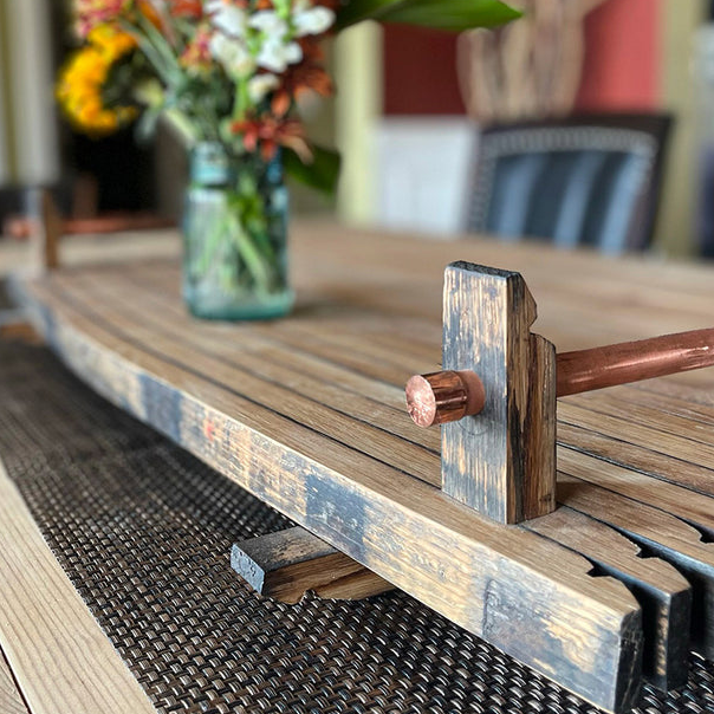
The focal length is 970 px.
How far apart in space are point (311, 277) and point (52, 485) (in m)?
0.64

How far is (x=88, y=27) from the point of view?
994mm

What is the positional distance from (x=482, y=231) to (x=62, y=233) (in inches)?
35.7

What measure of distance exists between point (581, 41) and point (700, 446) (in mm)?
3867

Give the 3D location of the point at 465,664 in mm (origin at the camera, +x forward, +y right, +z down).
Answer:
(494, 55, 156)

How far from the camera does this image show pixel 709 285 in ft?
3.99

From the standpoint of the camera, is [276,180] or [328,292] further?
[328,292]

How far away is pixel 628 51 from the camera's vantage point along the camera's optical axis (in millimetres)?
3962

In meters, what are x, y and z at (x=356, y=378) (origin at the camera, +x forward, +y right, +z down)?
(0.75, 0.00, 0.02)

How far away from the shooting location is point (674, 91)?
12.6 ft

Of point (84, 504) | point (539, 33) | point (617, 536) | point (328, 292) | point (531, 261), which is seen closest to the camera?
point (617, 536)

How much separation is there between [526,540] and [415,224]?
397cm

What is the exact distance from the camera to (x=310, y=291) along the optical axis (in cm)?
119

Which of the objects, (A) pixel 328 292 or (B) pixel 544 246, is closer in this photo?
(A) pixel 328 292

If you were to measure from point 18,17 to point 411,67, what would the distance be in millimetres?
1847

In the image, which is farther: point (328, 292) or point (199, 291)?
point (328, 292)

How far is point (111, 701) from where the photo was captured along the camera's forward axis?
45 cm

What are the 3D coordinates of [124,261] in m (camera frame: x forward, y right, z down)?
(1.45, -0.35, -0.14)

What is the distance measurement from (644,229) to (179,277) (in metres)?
0.84

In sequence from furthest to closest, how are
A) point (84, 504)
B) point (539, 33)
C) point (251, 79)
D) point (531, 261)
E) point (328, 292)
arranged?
point (539, 33) > point (531, 261) > point (328, 292) > point (251, 79) > point (84, 504)

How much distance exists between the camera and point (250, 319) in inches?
39.2

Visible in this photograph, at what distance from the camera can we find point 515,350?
0.44 metres

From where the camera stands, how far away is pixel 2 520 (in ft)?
2.15
